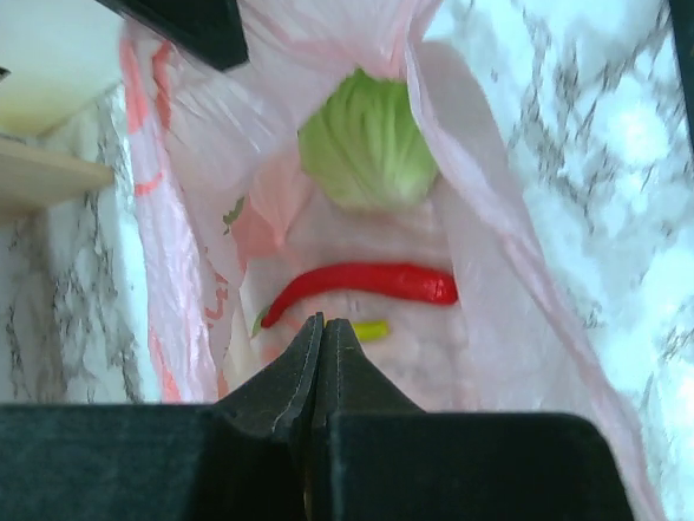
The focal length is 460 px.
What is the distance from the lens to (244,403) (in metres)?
0.080

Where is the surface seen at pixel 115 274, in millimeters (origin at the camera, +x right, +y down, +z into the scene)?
(-225, 14, 446)

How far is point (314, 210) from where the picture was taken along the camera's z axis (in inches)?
14.27

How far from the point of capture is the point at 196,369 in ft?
0.480

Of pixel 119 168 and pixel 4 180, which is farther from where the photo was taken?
pixel 119 168

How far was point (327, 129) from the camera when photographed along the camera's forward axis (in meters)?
0.281

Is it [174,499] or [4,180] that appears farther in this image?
[4,180]

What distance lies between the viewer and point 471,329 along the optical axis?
0.321m

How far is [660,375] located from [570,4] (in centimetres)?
24.9

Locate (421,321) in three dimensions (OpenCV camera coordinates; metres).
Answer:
(0.054, 0.045, 0.334)

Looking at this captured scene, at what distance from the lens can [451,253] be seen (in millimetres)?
326

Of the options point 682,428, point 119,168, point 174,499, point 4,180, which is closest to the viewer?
point 174,499

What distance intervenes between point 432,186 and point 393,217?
0.116 feet

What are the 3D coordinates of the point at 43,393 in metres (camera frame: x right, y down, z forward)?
(-0.318, 0.139, 0.476)

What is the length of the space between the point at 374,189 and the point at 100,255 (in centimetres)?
30.9

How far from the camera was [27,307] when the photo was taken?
1.605ft

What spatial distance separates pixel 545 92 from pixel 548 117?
1.7 cm

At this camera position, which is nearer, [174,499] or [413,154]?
[174,499]

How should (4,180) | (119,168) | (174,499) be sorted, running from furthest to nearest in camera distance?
(119,168)
(4,180)
(174,499)

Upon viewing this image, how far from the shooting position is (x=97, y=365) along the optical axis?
0.449 m

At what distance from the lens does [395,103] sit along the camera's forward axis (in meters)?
0.264

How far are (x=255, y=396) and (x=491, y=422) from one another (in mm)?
58

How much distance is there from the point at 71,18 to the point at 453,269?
350mm
